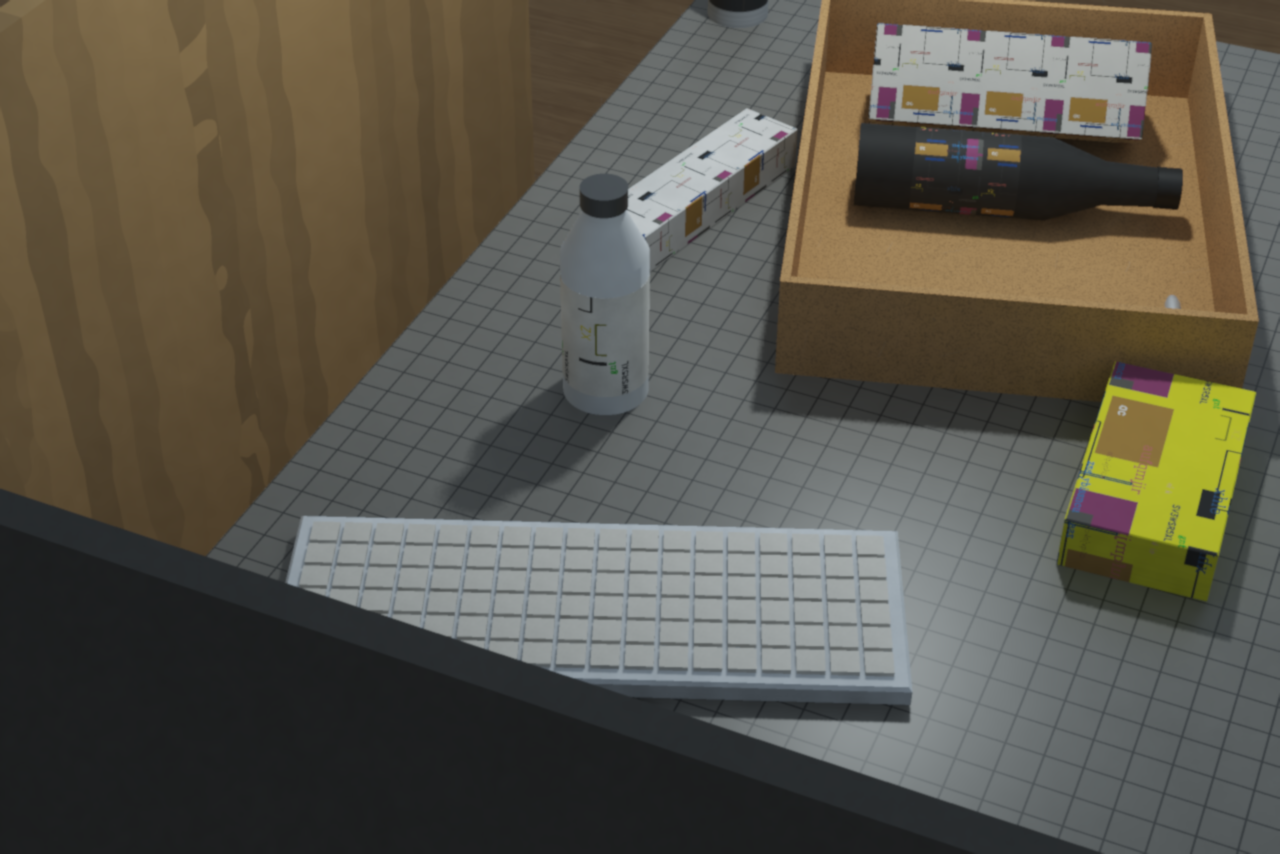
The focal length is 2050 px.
Q: Please give distance of the bottle @ (999, 175) from the box @ (1157, 481). Give it in metres. Leave out the unit.
A: 0.32
Q: What's the range from the camera to the box @ (1157, 481), in metres? Leave out the unit.
A: 1.22
Q: Looking at this photo, what's the depth of the spot at pixel (521, 91), in metres? Leave out the unit.
A: 2.02
Q: Please compute the straight-line distance between the spot at pixel (1108, 501) and the spot at pixel (957, 508). Give it in metres. Leave out the unit.
A: 0.10
Q: Tell me how far into the scene the bottle @ (999, 175) sits, measured from the camera. Give it in metres. Leave out the unit.
A: 1.46
Q: Say how far the spot at pixel (1183, 44) is from the spot at pixel (384, 422). Give it in metres. Leave out the unit.
A: 0.72
Q: Give me the range from the camera to the spot at pixel (1183, 44). Give it in metres. Leave out the unit.
A: 1.60
